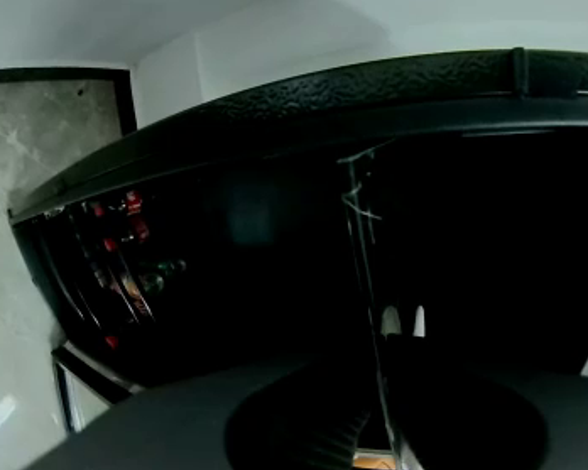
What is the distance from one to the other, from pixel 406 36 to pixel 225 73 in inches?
16.22

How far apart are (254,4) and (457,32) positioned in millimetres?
446

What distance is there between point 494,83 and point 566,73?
3.5 centimetres

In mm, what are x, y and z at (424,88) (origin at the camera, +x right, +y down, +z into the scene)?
(50, -60, 83)

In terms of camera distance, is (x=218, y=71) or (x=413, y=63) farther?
(x=218, y=71)

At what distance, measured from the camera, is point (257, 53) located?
50.7cm

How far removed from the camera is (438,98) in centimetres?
8.4

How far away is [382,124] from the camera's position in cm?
10.7

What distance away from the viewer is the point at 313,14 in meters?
0.429

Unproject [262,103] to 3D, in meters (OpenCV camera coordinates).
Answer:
(-0.017, -0.061, 0.116)

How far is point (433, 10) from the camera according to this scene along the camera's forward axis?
1.102 ft

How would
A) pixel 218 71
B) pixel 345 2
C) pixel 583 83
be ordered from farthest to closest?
1. pixel 218 71
2. pixel 345 2
3. pixel 583 83

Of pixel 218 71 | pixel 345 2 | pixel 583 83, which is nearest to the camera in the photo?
pixel 583 83

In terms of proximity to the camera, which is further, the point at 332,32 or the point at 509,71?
the point at 332,32

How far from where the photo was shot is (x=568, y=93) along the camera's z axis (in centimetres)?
5.5

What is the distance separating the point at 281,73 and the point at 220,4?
0.804ft

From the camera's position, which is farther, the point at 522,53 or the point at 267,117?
the point at 267,117

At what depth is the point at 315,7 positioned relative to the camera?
42.2 centimetres

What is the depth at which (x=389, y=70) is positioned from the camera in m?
0.087

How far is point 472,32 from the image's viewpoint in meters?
0.325

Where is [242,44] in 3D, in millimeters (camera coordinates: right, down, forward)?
(-143, -420, 512)

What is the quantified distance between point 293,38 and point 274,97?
496 mm

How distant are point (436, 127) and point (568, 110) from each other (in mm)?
61
